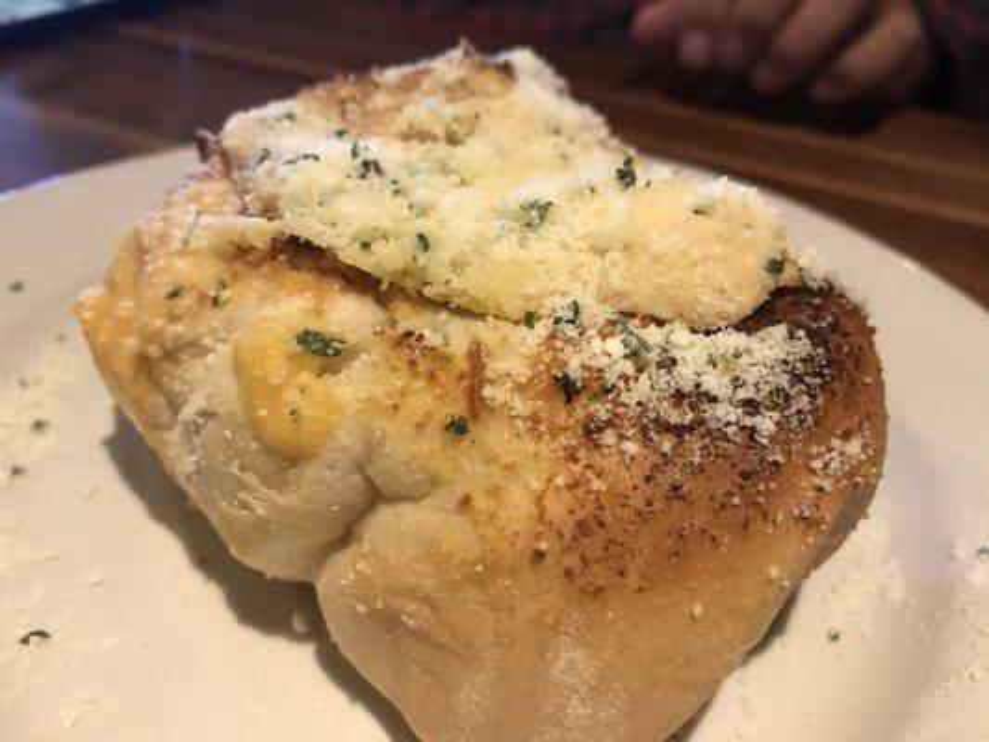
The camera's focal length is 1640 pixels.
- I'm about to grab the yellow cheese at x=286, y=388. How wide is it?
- 0.5 inches
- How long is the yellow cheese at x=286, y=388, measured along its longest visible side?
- 0.7 inches
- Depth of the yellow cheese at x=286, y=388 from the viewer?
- 8.1 inches
